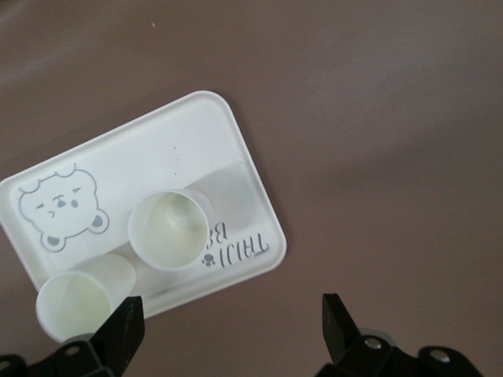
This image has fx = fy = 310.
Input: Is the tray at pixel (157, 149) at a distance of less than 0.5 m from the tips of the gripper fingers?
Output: yes
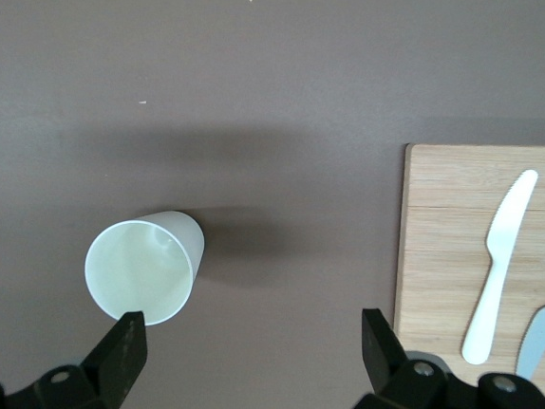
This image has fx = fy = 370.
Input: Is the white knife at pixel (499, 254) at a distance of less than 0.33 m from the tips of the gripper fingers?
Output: yes
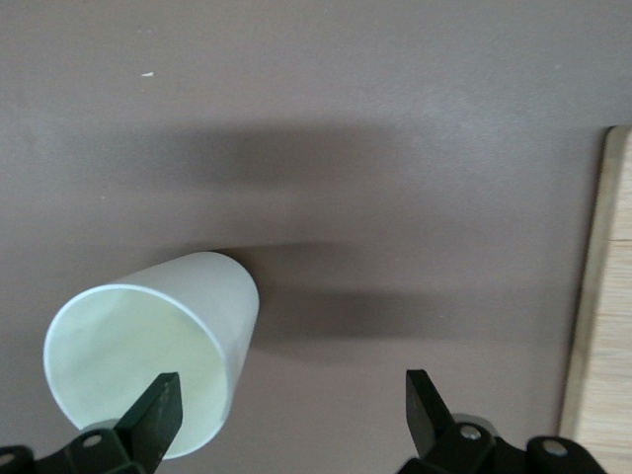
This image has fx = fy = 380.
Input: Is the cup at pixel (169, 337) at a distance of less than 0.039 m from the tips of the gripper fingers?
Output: no
